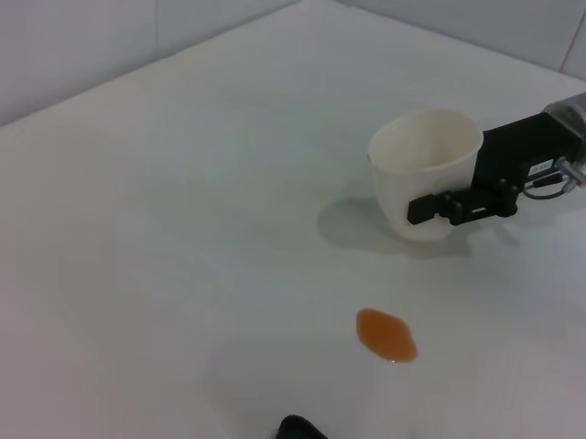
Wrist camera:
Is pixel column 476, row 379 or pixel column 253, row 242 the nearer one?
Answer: Pixel column 476, row 379
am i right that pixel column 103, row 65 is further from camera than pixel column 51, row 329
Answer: Yes
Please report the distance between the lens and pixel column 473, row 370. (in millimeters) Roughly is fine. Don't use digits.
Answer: Three hundred fifty-five millimetres
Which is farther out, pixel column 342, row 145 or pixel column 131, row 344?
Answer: Pixel column 342, row 145
